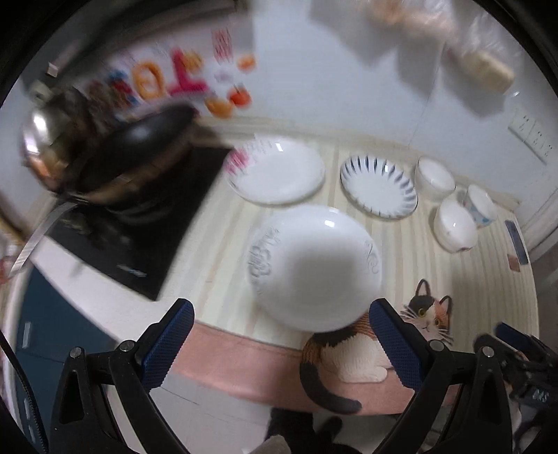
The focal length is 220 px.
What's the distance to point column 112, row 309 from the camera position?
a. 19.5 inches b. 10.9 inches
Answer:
b
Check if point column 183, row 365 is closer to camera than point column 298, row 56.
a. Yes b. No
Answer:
a
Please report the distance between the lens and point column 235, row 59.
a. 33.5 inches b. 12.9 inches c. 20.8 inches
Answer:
b
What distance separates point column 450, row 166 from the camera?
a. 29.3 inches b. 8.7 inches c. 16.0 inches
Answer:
c
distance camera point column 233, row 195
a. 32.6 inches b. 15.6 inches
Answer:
b
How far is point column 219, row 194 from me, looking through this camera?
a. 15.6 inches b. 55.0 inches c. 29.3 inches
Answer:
a
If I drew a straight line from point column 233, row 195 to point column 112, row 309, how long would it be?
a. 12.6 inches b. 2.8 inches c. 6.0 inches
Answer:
a
